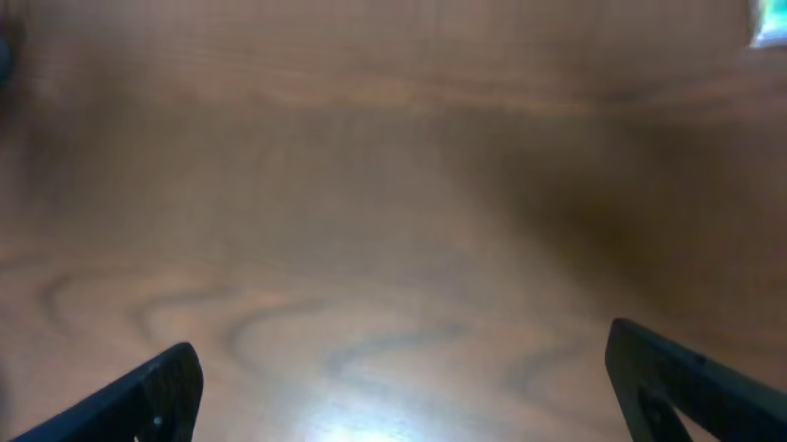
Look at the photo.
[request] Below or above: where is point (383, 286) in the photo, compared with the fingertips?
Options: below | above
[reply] above
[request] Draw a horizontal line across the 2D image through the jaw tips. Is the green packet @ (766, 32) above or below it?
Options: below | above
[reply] above
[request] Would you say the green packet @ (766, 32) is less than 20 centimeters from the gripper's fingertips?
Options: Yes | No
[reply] No
